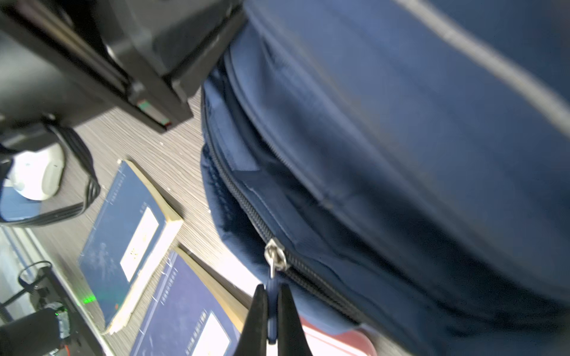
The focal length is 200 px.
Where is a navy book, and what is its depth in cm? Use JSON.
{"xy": [137, 225], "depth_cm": 26.0}
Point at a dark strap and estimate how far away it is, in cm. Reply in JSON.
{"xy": [68, 137], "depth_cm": 8.6}
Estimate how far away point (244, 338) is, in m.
0.061
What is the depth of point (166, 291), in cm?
24.4
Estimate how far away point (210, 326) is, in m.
0.207
